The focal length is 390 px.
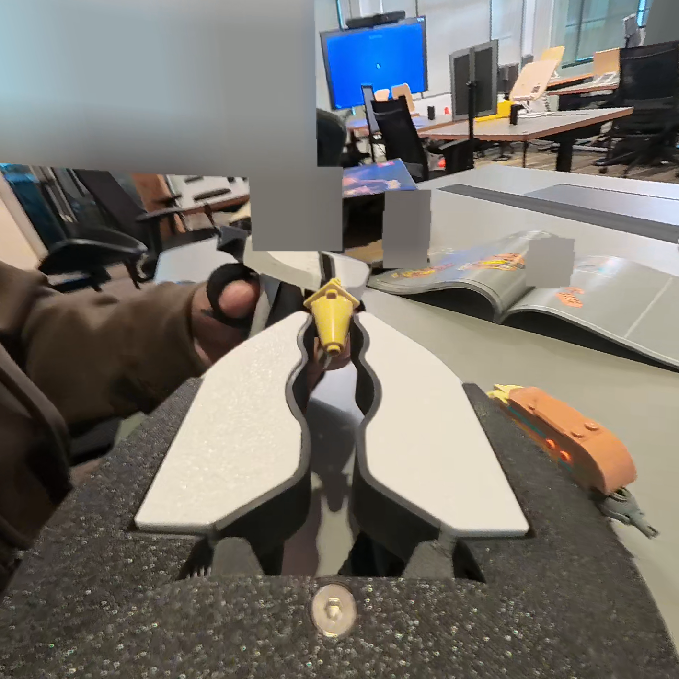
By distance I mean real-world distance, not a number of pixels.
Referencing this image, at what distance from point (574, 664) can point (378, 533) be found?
0.035m

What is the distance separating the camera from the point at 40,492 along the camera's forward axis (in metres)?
0.221

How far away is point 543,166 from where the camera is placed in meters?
4.260

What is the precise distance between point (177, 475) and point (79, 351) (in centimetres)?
30.9

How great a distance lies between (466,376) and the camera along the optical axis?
0.288 meters

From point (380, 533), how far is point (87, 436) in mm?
338

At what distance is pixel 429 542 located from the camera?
0.066 m

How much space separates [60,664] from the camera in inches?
1.73

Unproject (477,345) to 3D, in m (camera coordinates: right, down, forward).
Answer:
(0.114, 0.005, 0.317)

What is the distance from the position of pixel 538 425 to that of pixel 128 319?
303 millimetres

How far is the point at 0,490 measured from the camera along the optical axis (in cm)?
18.8

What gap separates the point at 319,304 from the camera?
0.137 m

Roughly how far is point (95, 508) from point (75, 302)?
1.126 ft

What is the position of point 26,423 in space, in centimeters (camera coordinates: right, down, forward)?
(-18.2, 4.9, 22.3)

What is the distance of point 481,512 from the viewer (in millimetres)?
67

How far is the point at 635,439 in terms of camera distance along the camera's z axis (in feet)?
0.716

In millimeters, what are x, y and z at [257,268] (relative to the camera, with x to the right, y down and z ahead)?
(-36, -31, 170)

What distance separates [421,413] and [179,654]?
0.059m
